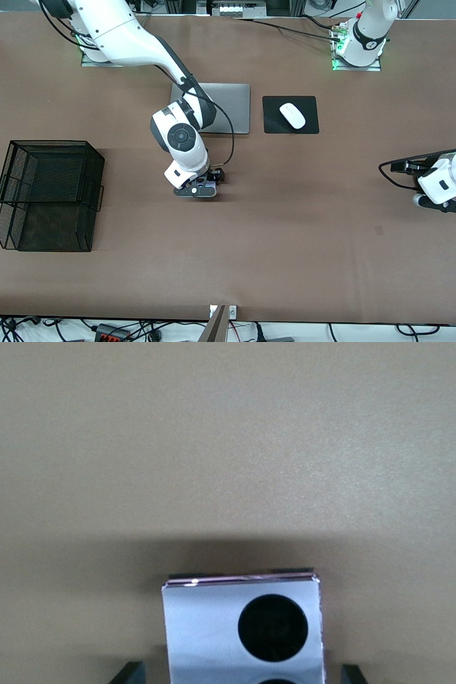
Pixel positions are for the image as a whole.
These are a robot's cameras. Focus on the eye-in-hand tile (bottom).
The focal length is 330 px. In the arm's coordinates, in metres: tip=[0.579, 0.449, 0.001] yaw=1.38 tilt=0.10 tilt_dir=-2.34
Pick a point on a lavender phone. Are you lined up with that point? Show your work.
Lavender phone: at (243, 662)
Spot straight below the gripper: (245, 671)
Error right in the image: about 0.000 m
Error up in the image: about 0.008 m
Image right, in the arm's axes = (cos(yaw), sin(yaw)) = (cos(1.38), sin(1.38)) = (0.190, 0.982)
Image up, in the arm's axes = (-sin(yaw), cos(yaw)) = (-0.982, 0.190)
Move = error right * image right + error up * image up = 0.000 * (0.190, 0.982) + 0.008 * (-0.982, 0.190) = (-0.008, 0.002) m
Target = tip + move = (0.579, 0.449) + (-0.008, 0.002) = (0.571, 0.451) m
Length of the move = sqrt((-0.008)^2 + 0.002^2) = 0.008 m
Lined up (within 0.02 m)? 0.008 < 0.02, so yes
